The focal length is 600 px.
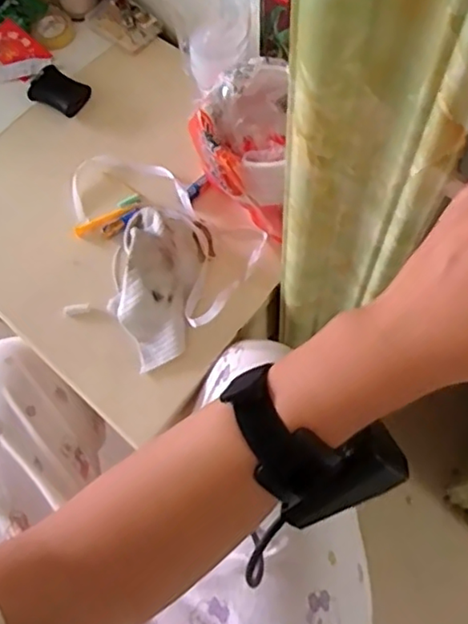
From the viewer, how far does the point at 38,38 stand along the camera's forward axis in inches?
30.19

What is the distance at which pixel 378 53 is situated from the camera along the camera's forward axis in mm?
261

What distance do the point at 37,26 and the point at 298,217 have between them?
21.67 inches

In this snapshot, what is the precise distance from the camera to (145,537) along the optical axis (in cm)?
32.5

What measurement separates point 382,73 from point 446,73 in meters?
0.034

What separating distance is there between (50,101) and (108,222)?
0.624 feet

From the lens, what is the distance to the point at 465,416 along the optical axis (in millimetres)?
856

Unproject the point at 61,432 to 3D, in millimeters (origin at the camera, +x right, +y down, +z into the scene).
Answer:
(-177, 115, 654)

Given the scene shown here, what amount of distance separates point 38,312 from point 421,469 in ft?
1.822

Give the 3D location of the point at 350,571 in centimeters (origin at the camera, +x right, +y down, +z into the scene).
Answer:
(9.8, 20.9, 57.5)

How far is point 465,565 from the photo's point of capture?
0.890 metres

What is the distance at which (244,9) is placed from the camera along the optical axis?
568mm

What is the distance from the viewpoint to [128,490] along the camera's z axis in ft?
1.093

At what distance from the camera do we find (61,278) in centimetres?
66.0

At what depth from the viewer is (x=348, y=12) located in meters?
0.242

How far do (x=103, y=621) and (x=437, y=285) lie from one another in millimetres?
227

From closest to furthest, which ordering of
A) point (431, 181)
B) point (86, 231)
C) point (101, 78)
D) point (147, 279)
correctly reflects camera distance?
point (431, 181)
point (147, 279)
point (86, 231)
point (101, 78)

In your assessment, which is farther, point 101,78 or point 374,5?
point 101,78

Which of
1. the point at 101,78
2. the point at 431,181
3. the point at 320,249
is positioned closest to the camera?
the point at 431,181

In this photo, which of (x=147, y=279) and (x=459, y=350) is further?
(x=147, y=279)

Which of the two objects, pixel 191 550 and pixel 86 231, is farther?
pixel 86 231

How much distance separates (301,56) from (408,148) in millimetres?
75

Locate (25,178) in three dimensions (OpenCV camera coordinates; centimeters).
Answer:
(-26.1, -16.9, 72.6)
